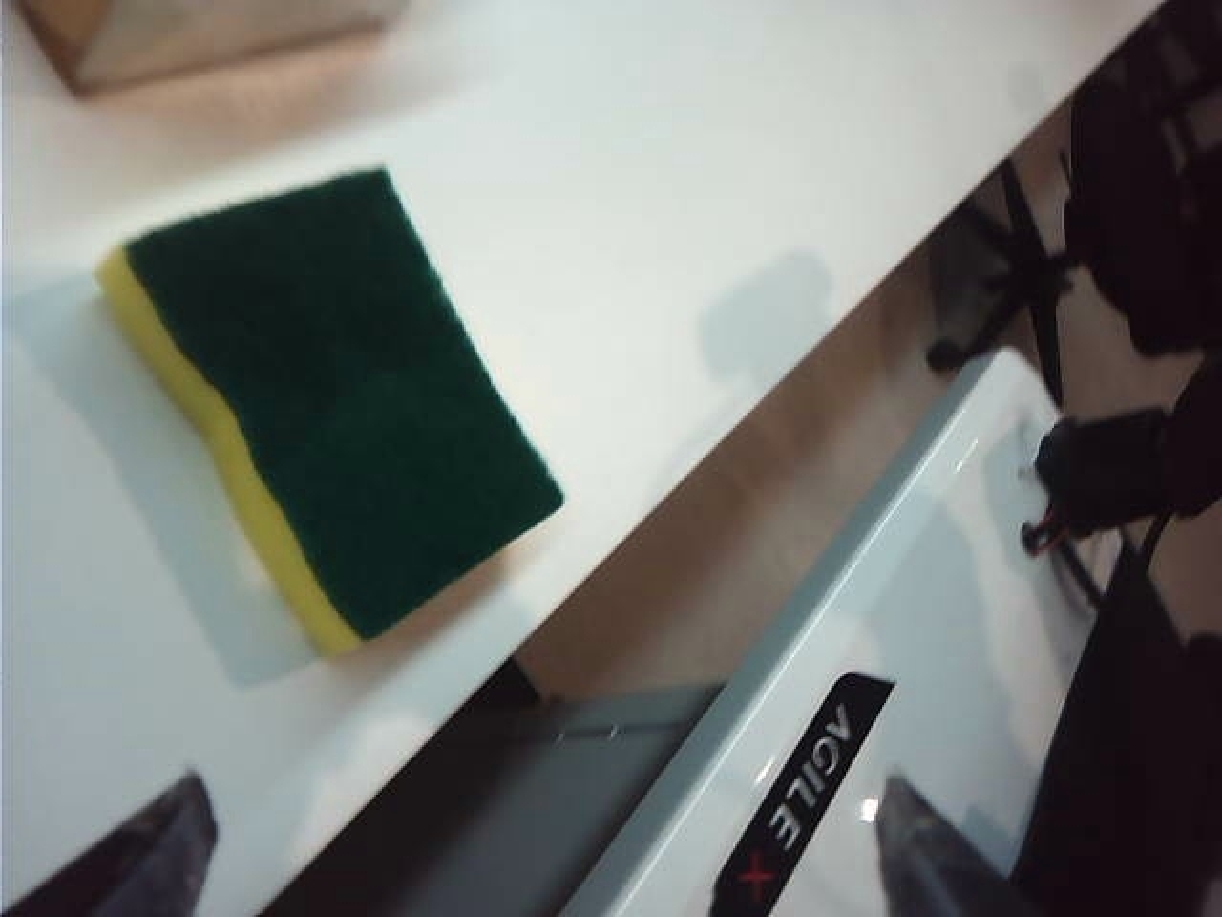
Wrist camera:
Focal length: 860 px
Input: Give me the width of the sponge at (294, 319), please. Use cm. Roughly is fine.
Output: around 7cm
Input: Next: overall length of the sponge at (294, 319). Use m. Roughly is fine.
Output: around 0.10m
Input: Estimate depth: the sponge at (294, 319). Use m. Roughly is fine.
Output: around 0.20m
